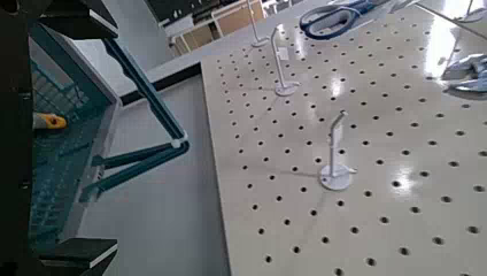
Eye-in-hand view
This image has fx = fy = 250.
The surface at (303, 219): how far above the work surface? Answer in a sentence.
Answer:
Its height is 1.4 in.
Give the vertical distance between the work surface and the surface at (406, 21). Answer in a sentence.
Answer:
It's 1.2 in up.
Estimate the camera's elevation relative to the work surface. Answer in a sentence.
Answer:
The camera is at 11.4 in.
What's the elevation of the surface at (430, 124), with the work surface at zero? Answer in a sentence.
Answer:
It's 1.3 in up.
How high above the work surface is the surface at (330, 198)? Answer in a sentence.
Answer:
It's 1.4 in up.
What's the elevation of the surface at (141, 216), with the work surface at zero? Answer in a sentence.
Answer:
Its height is 0.0 in.
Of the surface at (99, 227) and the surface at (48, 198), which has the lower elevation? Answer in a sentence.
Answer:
The surface at (99, 227) is lower.
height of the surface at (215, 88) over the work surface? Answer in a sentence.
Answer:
It's 1.3 in up.
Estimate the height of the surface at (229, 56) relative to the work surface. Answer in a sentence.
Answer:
Its height is 1.2 in.
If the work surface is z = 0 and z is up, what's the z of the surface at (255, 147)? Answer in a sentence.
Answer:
Its height is 1.4 in.
